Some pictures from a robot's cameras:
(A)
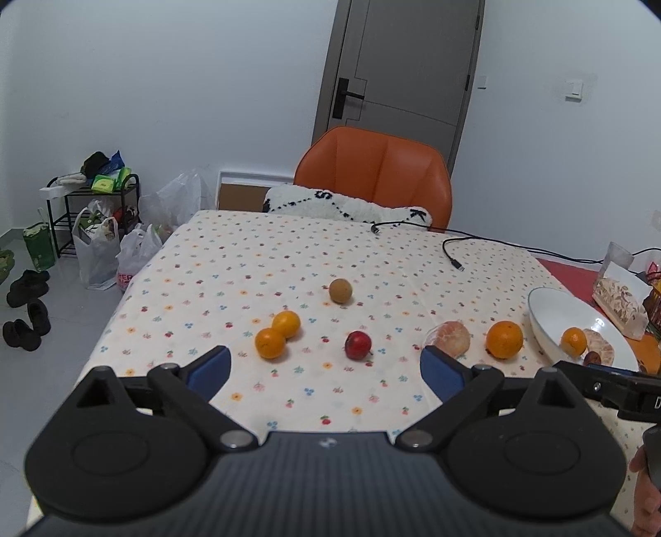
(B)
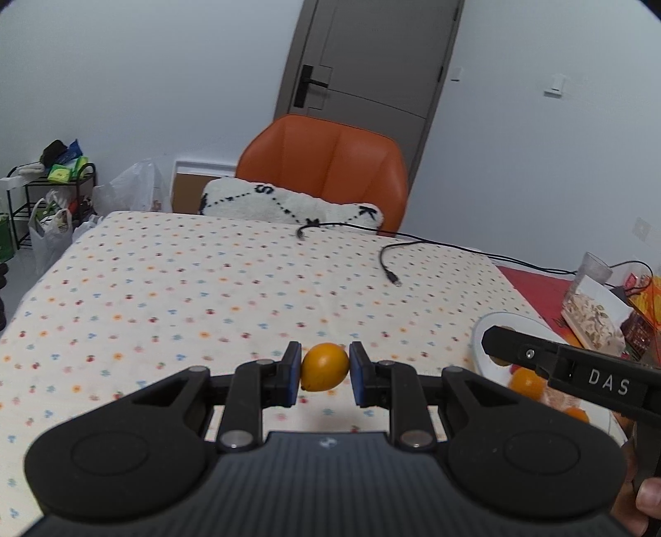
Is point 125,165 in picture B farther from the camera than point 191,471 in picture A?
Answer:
yes
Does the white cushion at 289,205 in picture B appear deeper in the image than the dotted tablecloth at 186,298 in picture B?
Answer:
yes
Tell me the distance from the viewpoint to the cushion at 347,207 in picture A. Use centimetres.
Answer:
84.2 cm
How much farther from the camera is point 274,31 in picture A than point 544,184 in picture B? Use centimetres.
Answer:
34.4 cm
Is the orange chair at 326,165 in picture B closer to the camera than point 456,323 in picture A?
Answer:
no
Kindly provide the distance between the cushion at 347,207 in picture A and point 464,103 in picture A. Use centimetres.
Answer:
134.8 cm
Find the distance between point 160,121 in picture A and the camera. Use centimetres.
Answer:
137.5 cm
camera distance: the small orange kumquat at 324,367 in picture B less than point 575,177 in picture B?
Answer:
yes
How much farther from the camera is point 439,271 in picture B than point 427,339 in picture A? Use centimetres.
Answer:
20.6 cm
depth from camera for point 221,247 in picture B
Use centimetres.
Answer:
38.6 cm
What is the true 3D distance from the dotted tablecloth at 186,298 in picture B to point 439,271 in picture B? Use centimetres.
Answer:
37.9 cm
